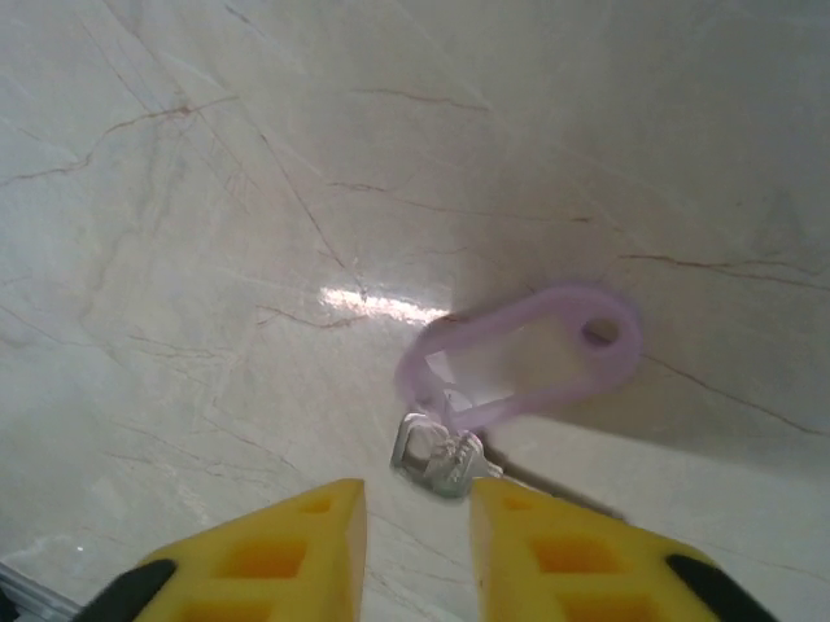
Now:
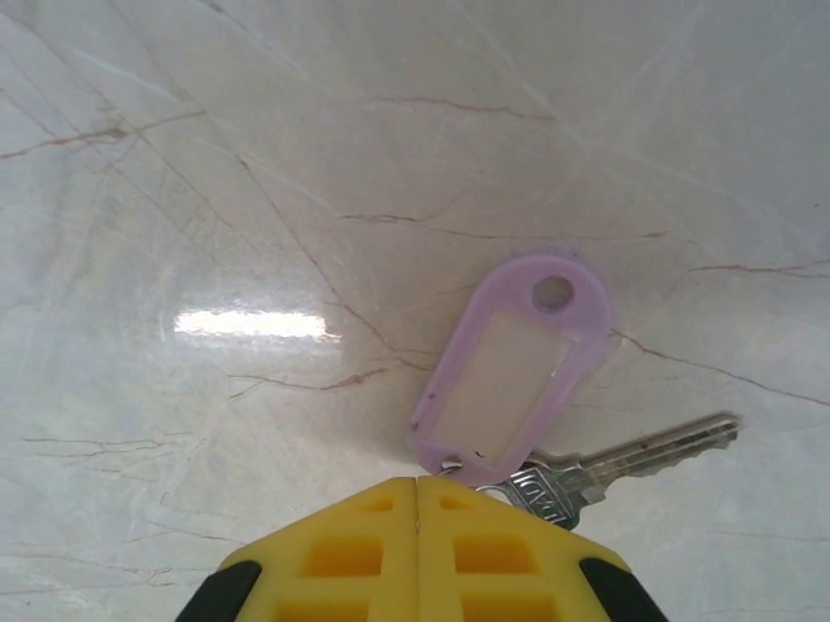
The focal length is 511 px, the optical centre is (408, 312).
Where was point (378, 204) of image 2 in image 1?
[355, 175]
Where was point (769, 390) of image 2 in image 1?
[712, 390]
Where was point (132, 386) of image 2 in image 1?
[195, 305]
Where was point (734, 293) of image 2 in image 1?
[665, 284]
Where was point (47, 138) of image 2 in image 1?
[145, 112]
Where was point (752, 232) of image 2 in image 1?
[677, 225]
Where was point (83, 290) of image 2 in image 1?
[165, 226]
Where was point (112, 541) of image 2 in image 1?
[182, 429]
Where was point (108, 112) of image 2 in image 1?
[180, 95]
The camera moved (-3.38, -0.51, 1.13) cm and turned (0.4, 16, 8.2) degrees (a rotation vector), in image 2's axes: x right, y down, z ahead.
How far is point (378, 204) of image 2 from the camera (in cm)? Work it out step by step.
Match in image 1: (355, 175)
Lens distortion: small
Corrected for the turn = (355, 175) rotated by (-0.4, -16, -8.2) degrees = (182, 189)
Disparity in x = 182 − 378 = -196 px
Pixels from centre = 182 − 408 = -226 px
Depth = (focal length × move right − pixels from centre × move ahead) / disparity = (511 × (-3.38) − (-226) × 1.13) / (-196) = (-1727.18 − (-255.38)) / (-196) = -1471.8 / (-196) = 7.5 cm
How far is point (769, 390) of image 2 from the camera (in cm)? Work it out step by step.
Match in image 1: (712, 390)
Lens distortion: small
Corrected for the turn = (712, 390) rotated by (-0.4, -16, -8.2) degrees = (550, 355)
Disparity in x = 550 − 769 = -219 px
Pixels from centre = 550 − 408 = 142 px
Depth = (focal length × move right − pixels from centre × move ahead) / disparity = (511 × (-3.38) − 142 × 1.13) / (-219) = (-1727.18 − 160.46) / (-219) = -1887.64 / (-219) = 8.6 cm
